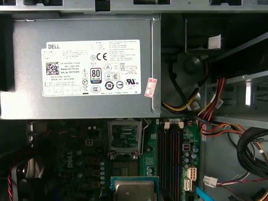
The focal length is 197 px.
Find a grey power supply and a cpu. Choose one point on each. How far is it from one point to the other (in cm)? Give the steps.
Grey power supply: at (77, 69), depth ≈ 15.4 cm
Cpu: at (134, 200), depth ≈ 15.1 cm
Difference across the image ≈ 11.1 cm
Depth difference = 15.4 − 15.1 = 0.3 cm
Straight-line distance = √(difference across the image² + depth difference²) = √(11.1² + 0.3²) = 11.1 cm
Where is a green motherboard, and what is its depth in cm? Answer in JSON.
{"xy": [82, 153], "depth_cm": 30.0}
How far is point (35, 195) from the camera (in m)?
0.198
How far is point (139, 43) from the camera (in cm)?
15.4
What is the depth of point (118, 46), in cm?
15.3
